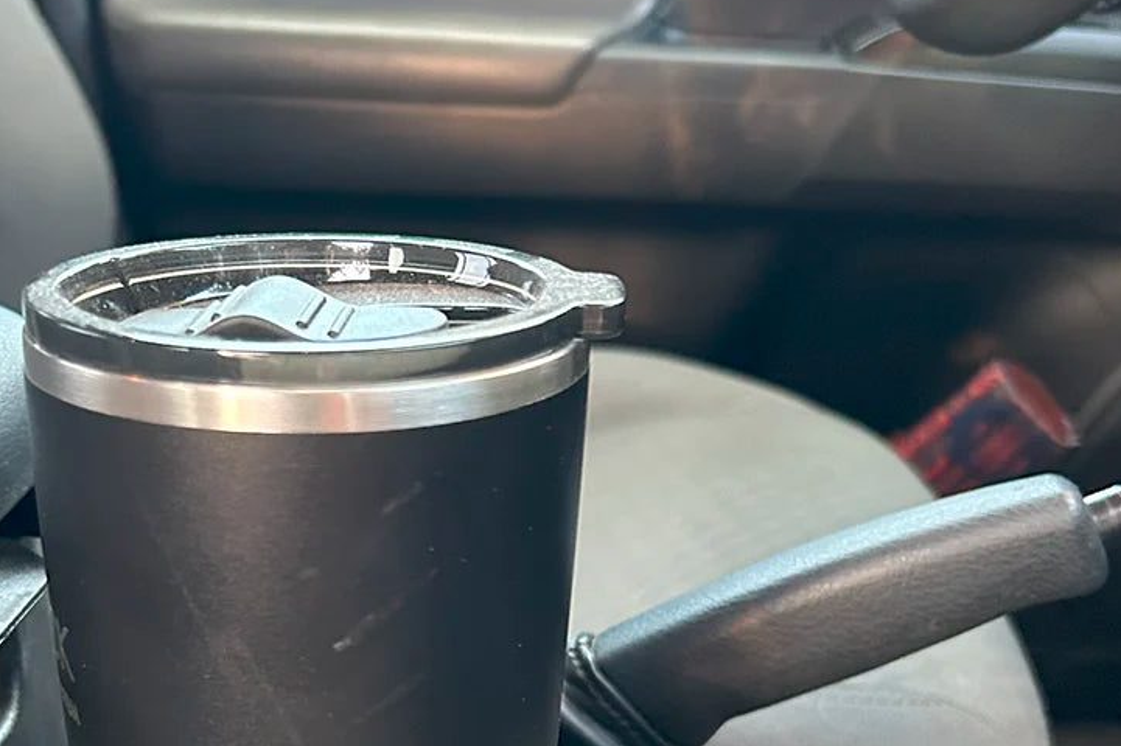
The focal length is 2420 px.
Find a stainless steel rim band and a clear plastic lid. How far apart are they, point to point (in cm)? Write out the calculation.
Stainless steel rim band: at (305, 400), depth ~ 36.8 cm
Clear plastic lid: at (314, 333), depth ~ 37.8 cm
Difference in the image plane ~ 1.1 cm
Depth difference = 37.8 - 36.8 = 1.0 cm
Straight-line distance = sqrt(difference in the image plane**2 + depth difference**2) = sqrt(1.1**2 + 1.0**2) = 1.5 cm
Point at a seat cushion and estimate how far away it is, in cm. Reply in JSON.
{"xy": [848, 735], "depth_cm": 62.1}
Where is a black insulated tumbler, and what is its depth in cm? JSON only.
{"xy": [311, 664], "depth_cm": 38.4}
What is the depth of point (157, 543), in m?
0.381
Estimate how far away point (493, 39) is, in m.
0.880
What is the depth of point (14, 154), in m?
0.865
